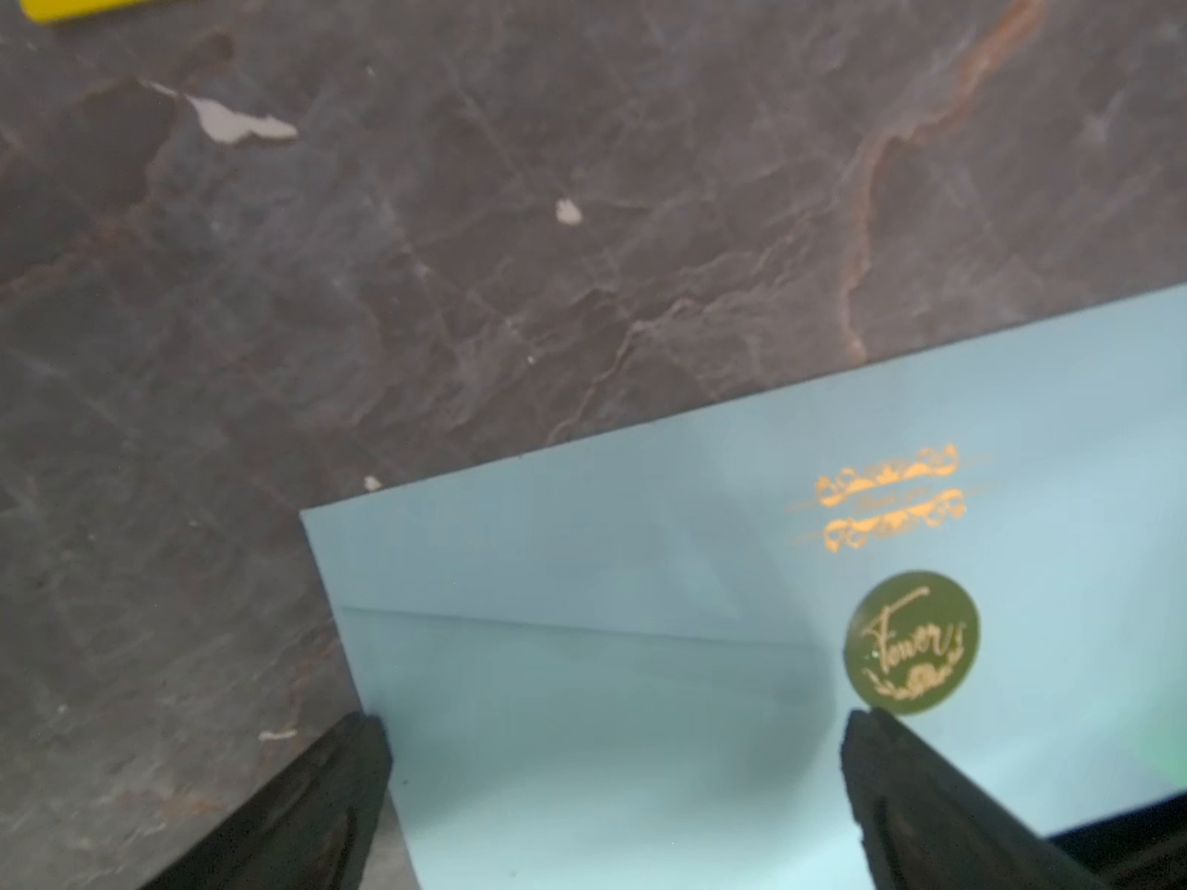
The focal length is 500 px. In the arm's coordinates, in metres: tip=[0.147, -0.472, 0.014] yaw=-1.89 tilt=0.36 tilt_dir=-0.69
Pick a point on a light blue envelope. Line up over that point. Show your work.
Light blue envelope: at (599, 577)
Where the gripper would land: (609, 713)
Error right in the picture ≈ -0.002 m
Error up in the picture ≈ 0.027 m
Picture right, in the arm's axes = (cos(yaw), sin(yaw)) = (cos(-1.89), sin(-1.89)) = (-0.314, -0.949)
Picture up, in the arm's axes = (-sin(yaw), cos(yaw)) = (0.949, -0.314)
Move = error right × picture right + error up × picture up = -0.002 × (-0.314, -0.949) + 0.027 × (0.949, -0.314) = (0.026, -0.007) m
Goal = tip + move = (0.147, -0.472) + (0.026, -0.007) = (0.173, -0.479) m
Distance to move = √(0.026² + (-0.007)²) = 0.027 m
Lined up already (within 0.02 m)? 0.027 ≥ 0.02, so no
